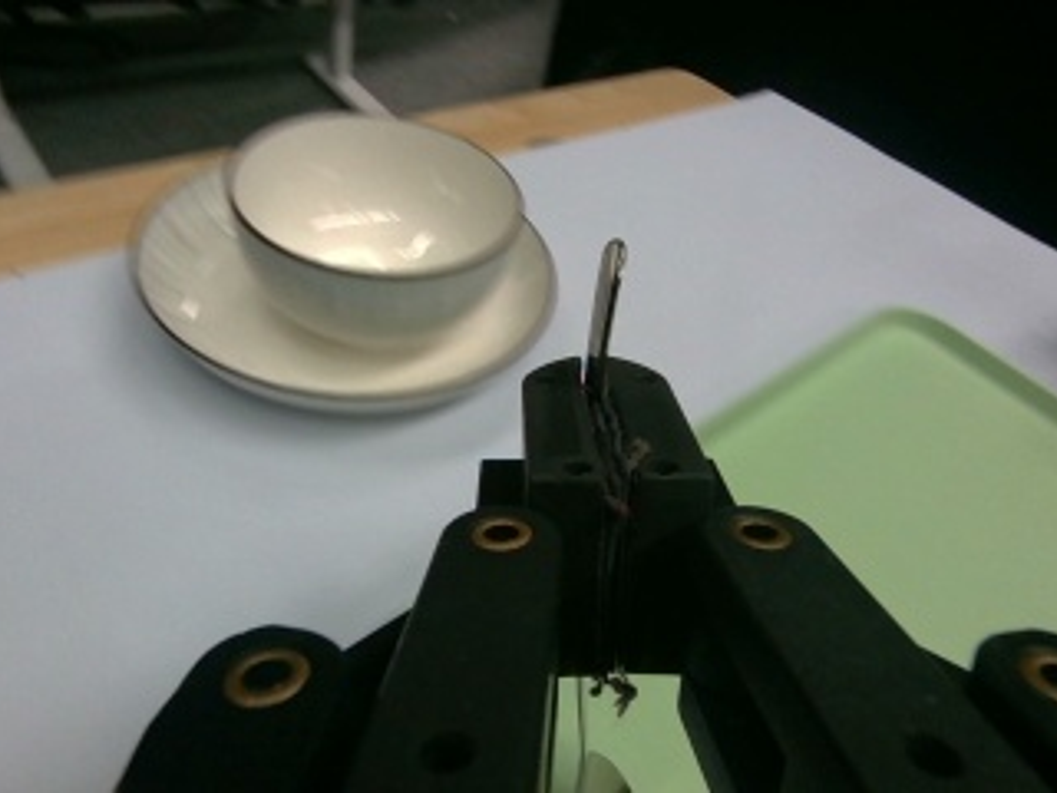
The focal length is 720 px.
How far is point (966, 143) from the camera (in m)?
0.934
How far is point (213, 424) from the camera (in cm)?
27.9
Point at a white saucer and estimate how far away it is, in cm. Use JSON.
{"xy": [275, 358], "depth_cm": 30.0}
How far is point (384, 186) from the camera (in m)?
0.325
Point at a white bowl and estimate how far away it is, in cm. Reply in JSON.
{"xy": [378, 206], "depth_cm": 32.7}
